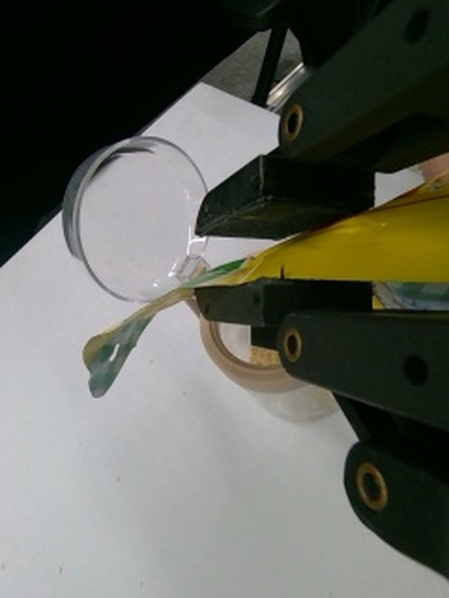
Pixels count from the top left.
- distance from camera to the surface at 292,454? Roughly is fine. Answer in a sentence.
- It's about 26 centimetres away.
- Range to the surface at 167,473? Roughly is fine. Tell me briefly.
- Approximately 29 centimetres.
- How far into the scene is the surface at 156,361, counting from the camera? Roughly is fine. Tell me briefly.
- 33 centimetres, roughly.
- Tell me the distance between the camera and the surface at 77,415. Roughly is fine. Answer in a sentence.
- I'd estimate 33 centimetres.
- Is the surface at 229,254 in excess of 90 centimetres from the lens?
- no
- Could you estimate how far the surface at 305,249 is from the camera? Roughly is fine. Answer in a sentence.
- Its depth is about 9 centimetres.
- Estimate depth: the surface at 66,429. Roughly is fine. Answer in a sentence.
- It's about 33 centimetres away.
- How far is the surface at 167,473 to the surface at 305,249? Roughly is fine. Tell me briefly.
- Approximately 24 centimetres.
